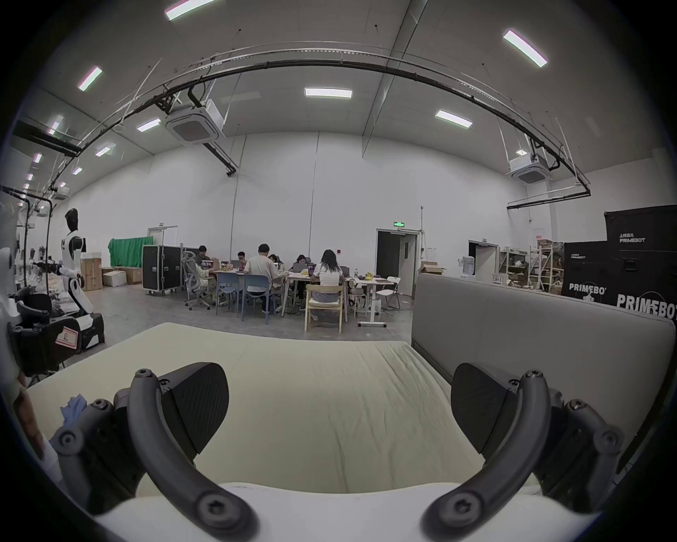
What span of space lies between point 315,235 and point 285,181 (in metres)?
2.031

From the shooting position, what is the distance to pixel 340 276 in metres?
3.046

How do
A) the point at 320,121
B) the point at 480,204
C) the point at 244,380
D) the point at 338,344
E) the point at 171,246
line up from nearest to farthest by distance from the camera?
the point at 244,380 → the point at 338,344 → the point at 171,246 → the point at 320,121 → the point at 480,204

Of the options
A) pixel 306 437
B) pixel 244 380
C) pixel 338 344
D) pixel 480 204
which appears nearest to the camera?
pixel 306 437

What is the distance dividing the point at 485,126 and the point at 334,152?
511.2 centimetres

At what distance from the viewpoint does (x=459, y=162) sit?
246.94 inches

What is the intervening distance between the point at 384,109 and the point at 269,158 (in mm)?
3947

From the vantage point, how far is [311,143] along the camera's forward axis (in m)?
5.834

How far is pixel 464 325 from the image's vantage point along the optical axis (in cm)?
77.2

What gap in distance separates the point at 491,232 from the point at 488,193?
1.646 meters

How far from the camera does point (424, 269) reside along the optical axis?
604.2 cm

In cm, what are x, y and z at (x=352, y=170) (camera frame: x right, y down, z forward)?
(45.6, -327.6, 599.9)

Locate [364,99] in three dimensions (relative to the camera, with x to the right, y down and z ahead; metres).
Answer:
(0.708, -4.678, 4.116)

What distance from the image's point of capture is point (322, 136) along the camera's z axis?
5.849 meters

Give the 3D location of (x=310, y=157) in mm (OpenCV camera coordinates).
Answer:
(-925, -3711, 5862)

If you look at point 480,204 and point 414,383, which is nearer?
point 414,383

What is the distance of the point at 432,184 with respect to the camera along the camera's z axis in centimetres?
625.3

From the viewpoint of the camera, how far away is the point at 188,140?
2594 millimetres

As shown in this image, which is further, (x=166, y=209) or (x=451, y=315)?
(x=166, y=209)

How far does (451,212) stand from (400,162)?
260.2 centimetres

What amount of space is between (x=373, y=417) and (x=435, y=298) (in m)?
0.736

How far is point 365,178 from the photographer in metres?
6.052

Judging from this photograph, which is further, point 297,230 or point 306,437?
point 297,230
